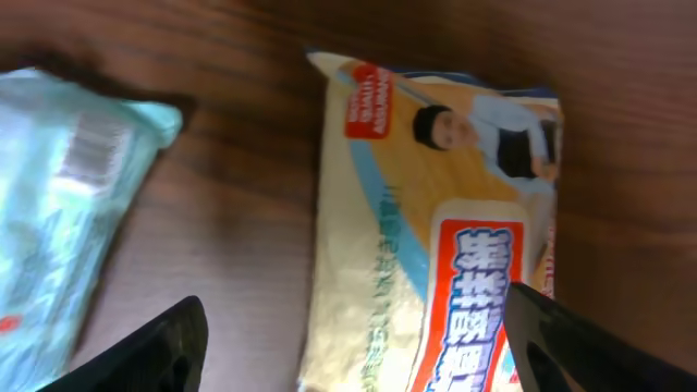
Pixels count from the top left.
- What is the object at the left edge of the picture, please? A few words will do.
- A pale blue, shiny packet
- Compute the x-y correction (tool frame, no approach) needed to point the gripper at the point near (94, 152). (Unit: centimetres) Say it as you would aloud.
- eight centimetres to the left, then four centimetres up
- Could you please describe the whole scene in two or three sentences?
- Two packets lie on a dark brown surface that looks like wood. The one near the centre is cream and orange with a picture of a person and a red-bordered label, while the one on the left is pale blue and partly out of view. Two dark gripper fingertips show at the bottom of the picture.
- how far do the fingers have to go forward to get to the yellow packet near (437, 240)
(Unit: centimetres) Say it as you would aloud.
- four centimetres
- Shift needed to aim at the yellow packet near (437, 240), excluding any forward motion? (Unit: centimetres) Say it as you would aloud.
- three centimetres to the right, then zero centimetres up
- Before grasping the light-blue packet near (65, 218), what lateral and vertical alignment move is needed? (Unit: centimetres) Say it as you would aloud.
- nine centimetres to the left, then two centimetres up
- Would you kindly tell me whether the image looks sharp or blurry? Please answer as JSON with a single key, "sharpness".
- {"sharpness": "blurry"}
